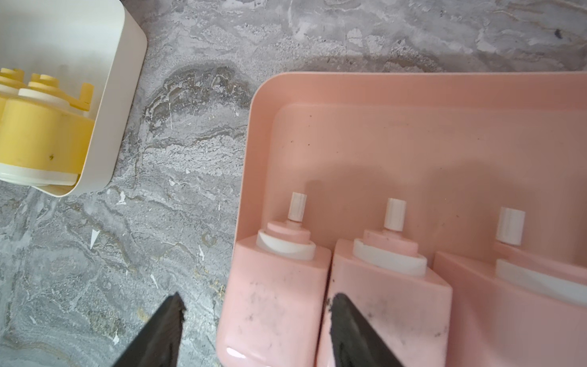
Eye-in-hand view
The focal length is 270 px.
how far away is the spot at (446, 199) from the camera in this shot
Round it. Its depth is about 21 cm.
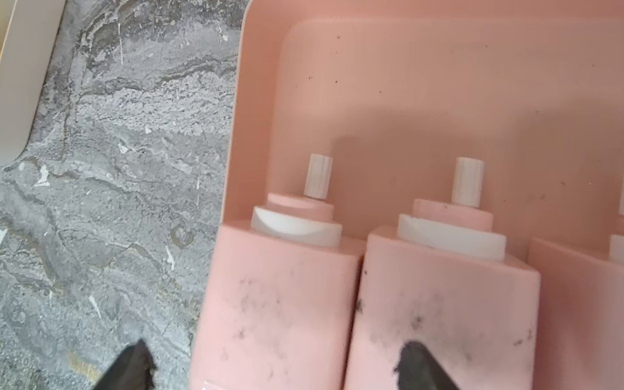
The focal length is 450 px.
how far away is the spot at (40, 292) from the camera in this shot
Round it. Its depth is about 27 cm.
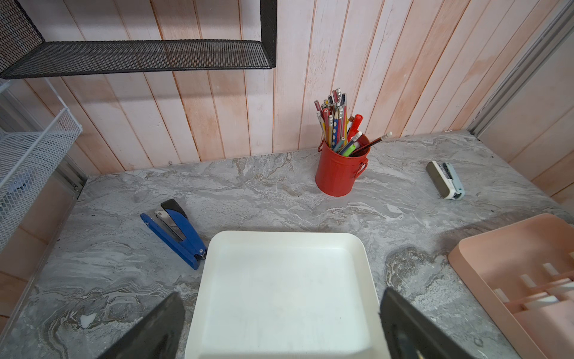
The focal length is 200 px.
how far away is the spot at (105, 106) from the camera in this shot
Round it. Its depth is about 41 cm.
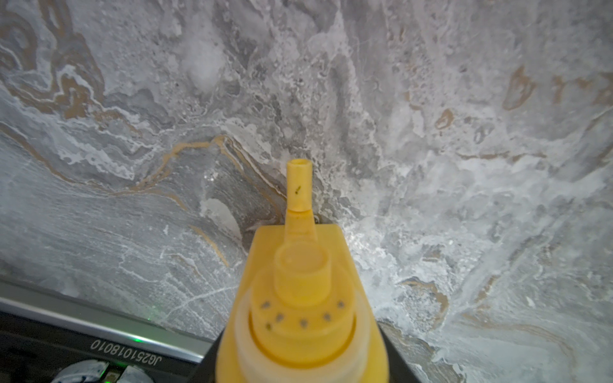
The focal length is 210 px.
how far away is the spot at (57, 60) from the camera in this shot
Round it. Its depth is about 9 cm.
